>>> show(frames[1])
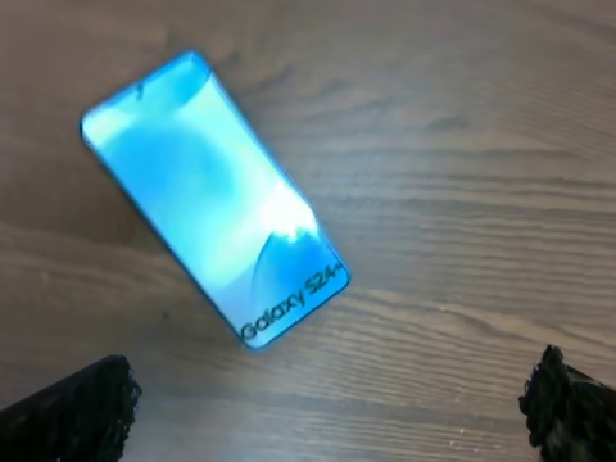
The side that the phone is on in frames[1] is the left.
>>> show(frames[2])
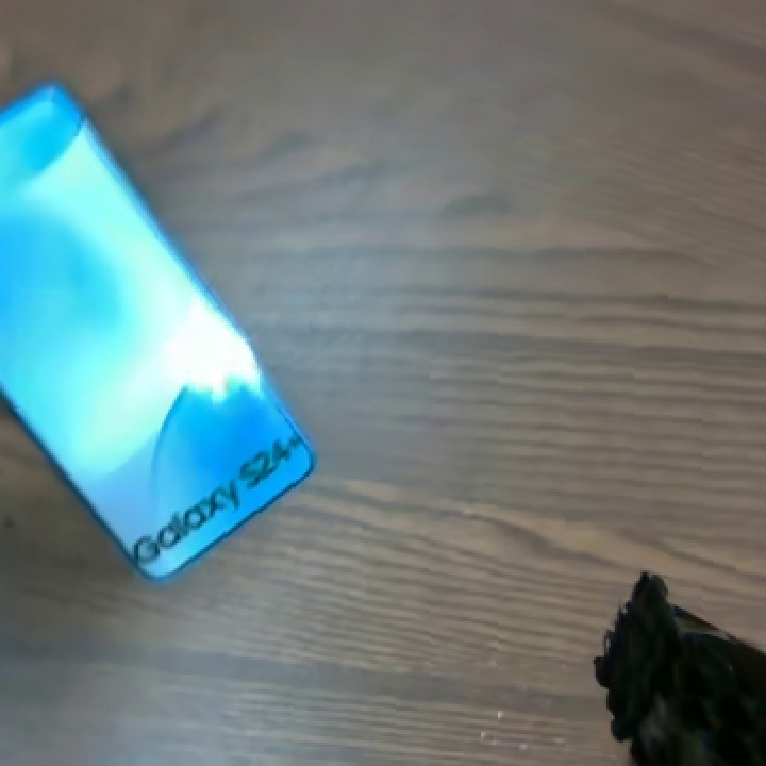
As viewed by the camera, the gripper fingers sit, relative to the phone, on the right.
